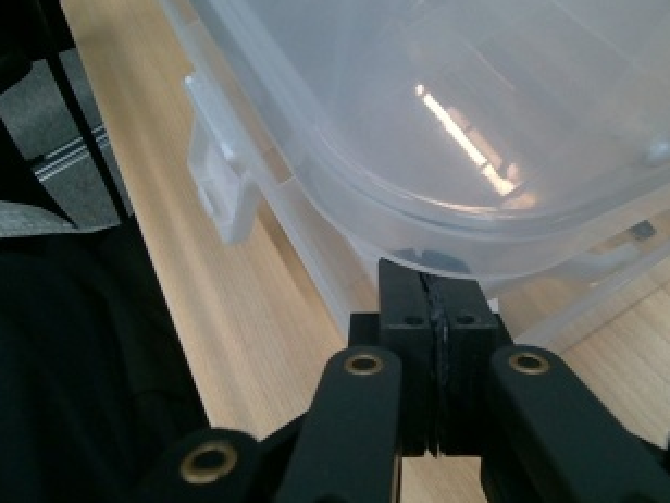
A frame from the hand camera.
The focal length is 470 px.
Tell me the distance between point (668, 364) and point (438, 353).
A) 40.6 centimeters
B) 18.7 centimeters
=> B
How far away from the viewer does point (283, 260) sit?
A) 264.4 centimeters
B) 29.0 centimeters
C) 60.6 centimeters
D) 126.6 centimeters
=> B
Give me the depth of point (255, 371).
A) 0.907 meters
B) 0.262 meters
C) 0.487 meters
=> B
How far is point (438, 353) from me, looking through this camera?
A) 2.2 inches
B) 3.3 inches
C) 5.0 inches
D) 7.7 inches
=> B
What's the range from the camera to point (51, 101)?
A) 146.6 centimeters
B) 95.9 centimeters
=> A
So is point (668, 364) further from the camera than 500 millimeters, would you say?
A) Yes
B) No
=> B
